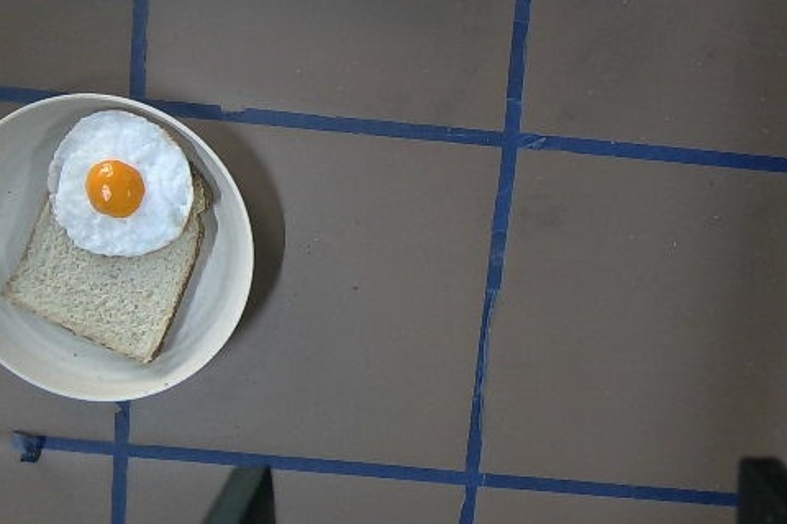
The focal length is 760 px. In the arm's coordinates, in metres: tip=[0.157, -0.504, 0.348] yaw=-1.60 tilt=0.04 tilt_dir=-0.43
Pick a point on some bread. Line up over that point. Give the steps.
Bread: pixel (118, 302)
Spot straight below the gripper: (457, 248)
Gap right in the image ≈ -0.220 m
Gap up in the image ≈ -0.026 m
Image right, in the arm's axes = (cos(yaw), sin(yaw)) = (cos(-1.60), sin(-1.60)) = (-0.029, -1.000)
Image up, in the arm's axes = (-sin(yaw), cos(yaw)) = (1.000, -0.029)
Move = gap right * image right + gap up * image up = -0.220 * (-0.029, -1.000) + (-0.026) * (1.000, -0.029) = (-0.020, 0.221) m
Goal = tip + move = (0.157, -0.504) + (-0.020, 0.221) = (0.137, -0.283) m
Distance to move = sqrt((-0.020)^2 + 0.221^2) = 0.222 m
Lined up before the move (within 0.02 m)? 0.222 >= 0.02, so no
